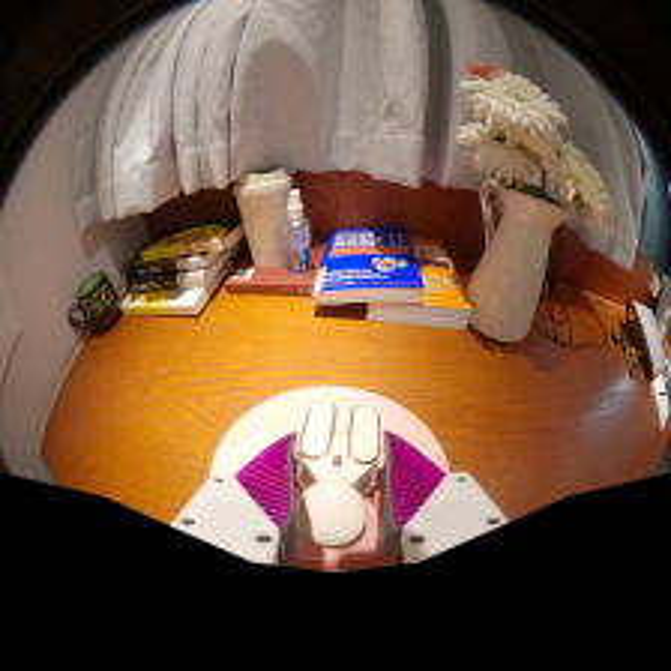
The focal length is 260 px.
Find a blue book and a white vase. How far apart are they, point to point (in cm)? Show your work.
Blue book: at (375, 265), depth ≈ 37.1 cm
White vase: at (504, 289), depth ≈ 29.4 cm
Difference in the image plane ≈ 17.2 cm
Depth difference = 37.1 - 29.4 = 7.7 cm
Total distance = √(difference in the image plane² + depth difference²) = √(17.2² + 7.7²) = 18.8 cm
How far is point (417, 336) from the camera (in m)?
0.34
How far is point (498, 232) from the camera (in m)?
0.28
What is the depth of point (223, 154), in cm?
25.2
